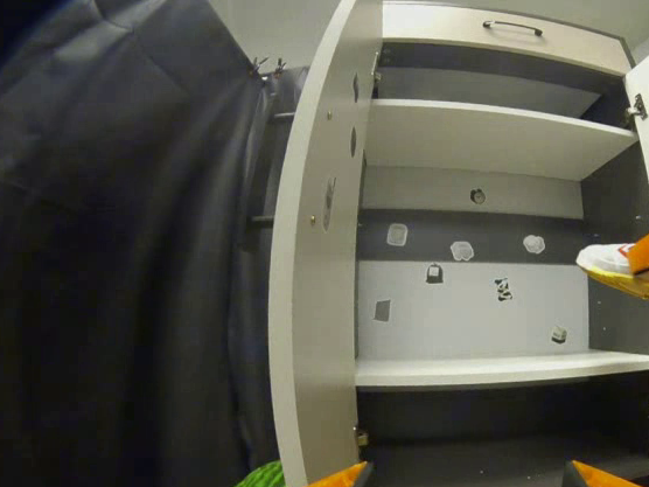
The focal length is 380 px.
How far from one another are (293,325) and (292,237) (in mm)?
54

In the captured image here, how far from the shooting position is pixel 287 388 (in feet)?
0.629

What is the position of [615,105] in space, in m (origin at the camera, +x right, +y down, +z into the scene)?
(0.512, -0.341, 0.516)

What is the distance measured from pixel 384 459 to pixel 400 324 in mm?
293

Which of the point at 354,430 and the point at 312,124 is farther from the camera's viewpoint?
the point at 354,430

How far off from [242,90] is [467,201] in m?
0.847

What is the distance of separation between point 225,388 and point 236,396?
0.061 m

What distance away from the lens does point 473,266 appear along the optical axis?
678 millimetres

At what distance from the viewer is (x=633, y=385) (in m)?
0.387

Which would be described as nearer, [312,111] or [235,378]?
[312,111]

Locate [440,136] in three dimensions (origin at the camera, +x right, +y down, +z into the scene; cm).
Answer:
(19.2, -22.4, 62.6)

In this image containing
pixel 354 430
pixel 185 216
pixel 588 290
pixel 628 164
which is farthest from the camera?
pixel 185 216

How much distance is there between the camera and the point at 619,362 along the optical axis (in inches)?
13.56

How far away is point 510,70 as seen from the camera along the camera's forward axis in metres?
0.595

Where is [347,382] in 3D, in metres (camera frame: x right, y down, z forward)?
(0.016, 0.156, 0.352)

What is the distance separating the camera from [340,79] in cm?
29.5

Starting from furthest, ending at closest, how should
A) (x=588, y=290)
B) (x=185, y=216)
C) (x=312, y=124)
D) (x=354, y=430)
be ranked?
1. (x=185, y=216)
2. (x=588, y=290)
3. (x=354, y=430)
4. (x=312, y=124)

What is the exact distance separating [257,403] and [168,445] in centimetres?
30.3

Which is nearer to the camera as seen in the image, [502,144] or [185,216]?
[502,144]

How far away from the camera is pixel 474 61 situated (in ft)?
1.963

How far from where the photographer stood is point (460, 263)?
0.685 metres

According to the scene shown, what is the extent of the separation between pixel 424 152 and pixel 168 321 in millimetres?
677

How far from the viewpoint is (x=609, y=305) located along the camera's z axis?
51.9cm
